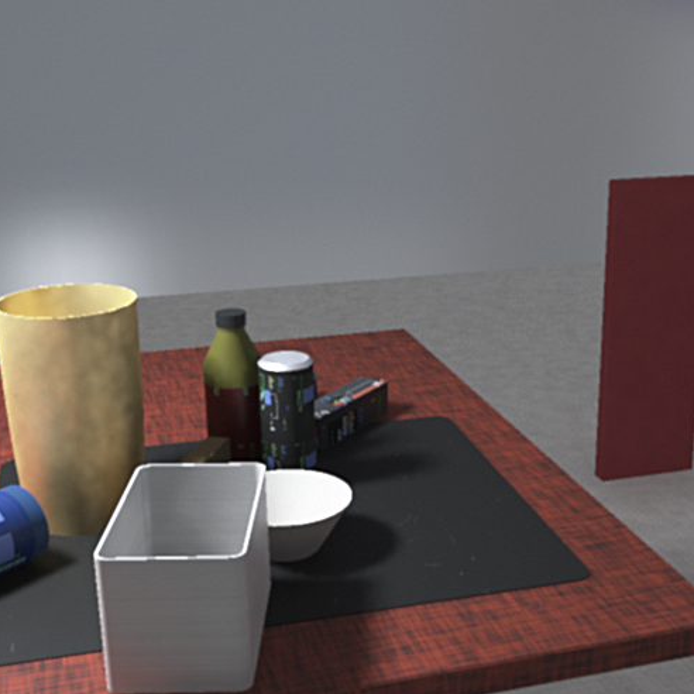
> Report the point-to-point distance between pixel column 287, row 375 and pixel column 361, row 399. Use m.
Approx. 0.218 m.
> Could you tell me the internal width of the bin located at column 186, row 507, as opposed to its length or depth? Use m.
Approx. 0.100 m.
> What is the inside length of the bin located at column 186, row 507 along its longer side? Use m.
Approx. 0.164 m.
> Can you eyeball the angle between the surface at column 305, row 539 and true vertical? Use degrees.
Approx. 32°.
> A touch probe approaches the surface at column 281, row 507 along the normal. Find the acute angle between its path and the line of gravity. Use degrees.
Approx. 58°.
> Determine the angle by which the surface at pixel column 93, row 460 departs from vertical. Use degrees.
Approx. 3°.
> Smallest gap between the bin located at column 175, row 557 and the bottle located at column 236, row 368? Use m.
Approx. 0.201 m.
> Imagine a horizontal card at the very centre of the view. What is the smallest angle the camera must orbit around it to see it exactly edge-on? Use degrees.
Approx. 17°.
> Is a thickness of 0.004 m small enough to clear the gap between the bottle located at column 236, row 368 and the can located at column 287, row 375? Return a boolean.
True
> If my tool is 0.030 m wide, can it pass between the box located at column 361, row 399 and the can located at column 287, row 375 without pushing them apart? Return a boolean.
True
